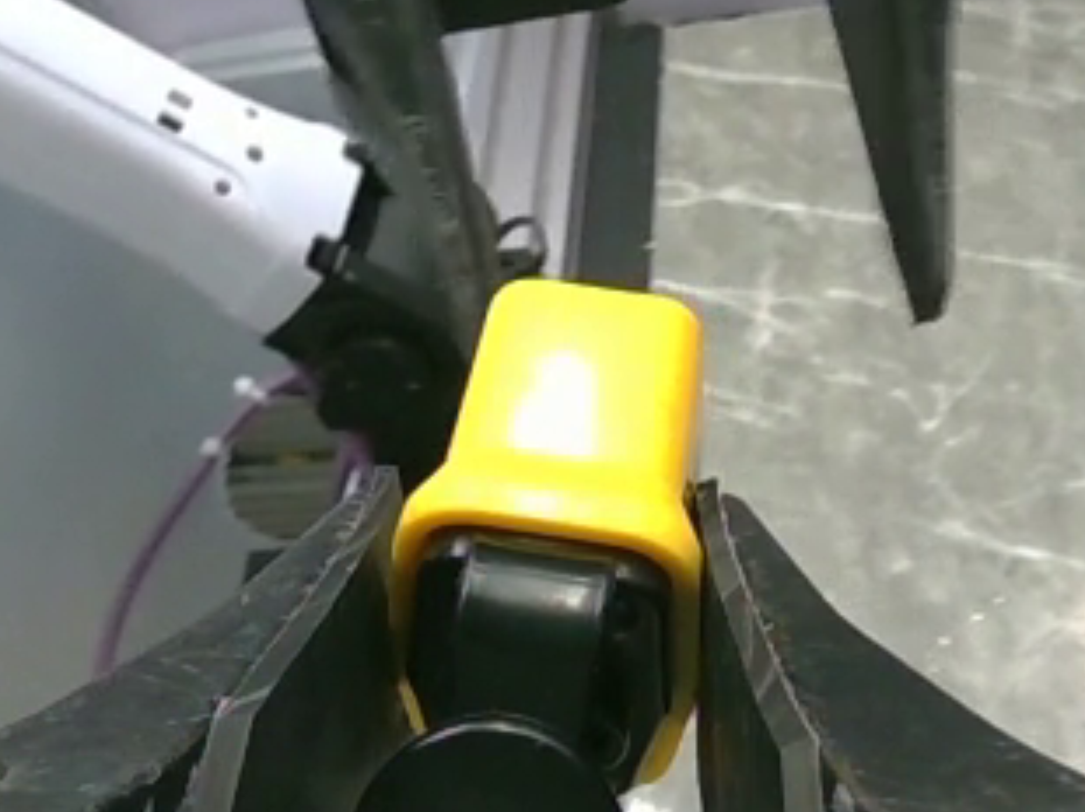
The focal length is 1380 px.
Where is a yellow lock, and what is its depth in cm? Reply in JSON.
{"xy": [575, 435], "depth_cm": 12.9}
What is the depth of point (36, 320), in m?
0.706
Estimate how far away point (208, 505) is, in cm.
61.0
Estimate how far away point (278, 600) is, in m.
0.109
